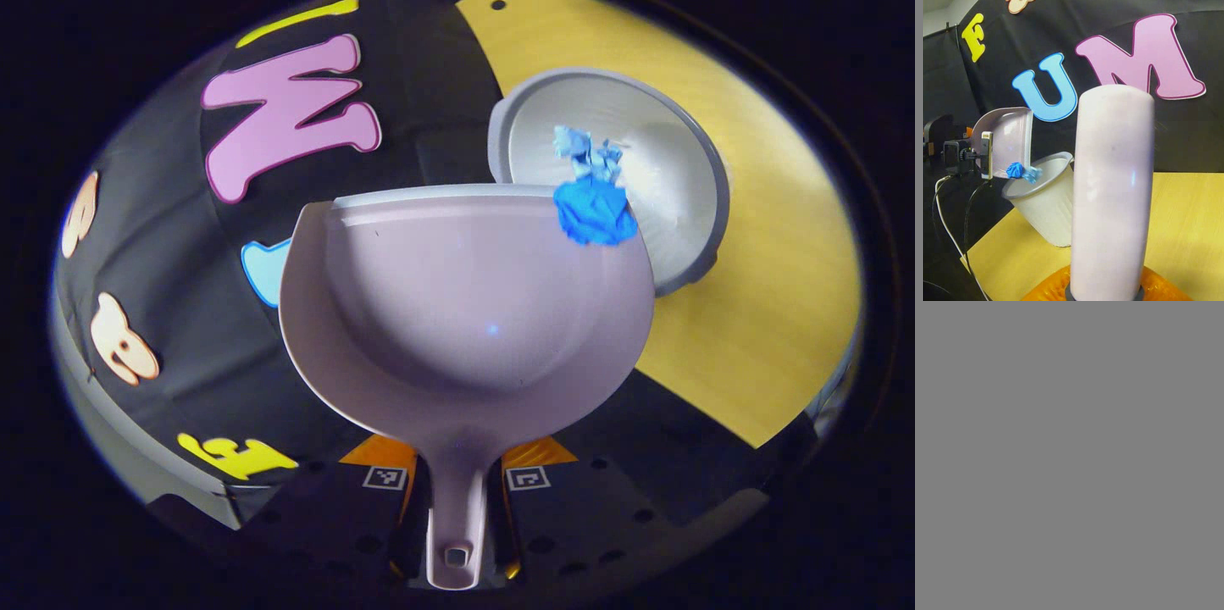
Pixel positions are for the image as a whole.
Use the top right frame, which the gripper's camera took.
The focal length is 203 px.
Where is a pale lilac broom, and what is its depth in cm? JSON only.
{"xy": [1108, 202], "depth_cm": 8.3}
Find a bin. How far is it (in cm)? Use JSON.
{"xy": [1046, 202], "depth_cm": 42.8}
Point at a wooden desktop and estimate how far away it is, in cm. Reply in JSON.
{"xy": [1217, 246], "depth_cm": 35.9}
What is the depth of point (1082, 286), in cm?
8.7
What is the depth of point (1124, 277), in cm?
8.5
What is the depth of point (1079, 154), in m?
0.090
